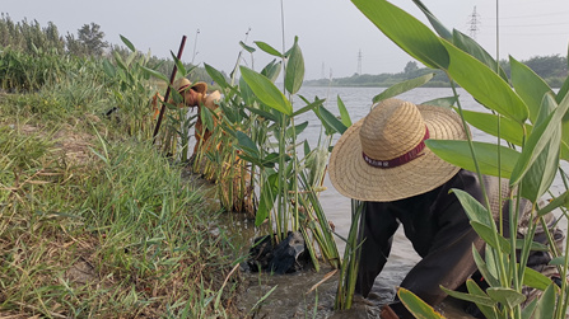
- What's the range from the camera to the straw hat seen at (x=393, y=151)?
A: 0.8 metres
B: 1.3 metres
C: 0.5 metres
D: 2.3 metres
- D: 2.3 metres
- Need depth of the spot at (x=65, y=223) from the camera.
A: 4.2 metres
B: 0.7 metres
C: 2.3 metres
D: 1.3 metres
- C: 2.3 metres
- hey which is further back, the broad green leaf seen at (x=541, y=150) or the person wearing straw hat seen at (x=415, y=198)
A: the person wearing straw hat
B: the broad green leaf
- A: the person wearing straw hat
- For this image, is the camera closer to the spot at (x=32, y=212) or not, when compared with the spot at (x=377, y=240)?
A: Yes
B: No
- A: Yes
